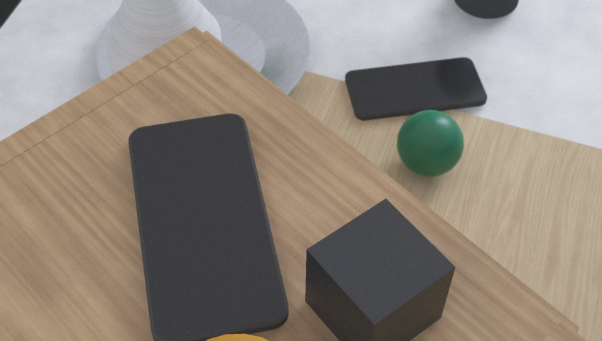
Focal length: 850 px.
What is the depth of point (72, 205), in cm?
47.5
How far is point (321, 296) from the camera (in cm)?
41.5
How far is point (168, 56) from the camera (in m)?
0.547
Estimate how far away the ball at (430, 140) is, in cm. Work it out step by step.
True span ≈ 6.4 cm
Opposite edges: (430, 110), (430, 176)
Span in the image = 176 − 110 = 66 px
Depth = focal length × true span ÷ span in the image = 850 × 6.4 ÷ 66 = 82.4 cm
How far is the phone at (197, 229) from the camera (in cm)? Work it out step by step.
True span ≈ 6.8 cm
Opposite edges: (140, 238), (267, 219)
Span in the image = √((267 − 140)² + (238 − 219)²) = 128 px
Depth = focal length × true span ÷ span in the image = 850 × 6.8 ÷ 128 = 45.2 cm
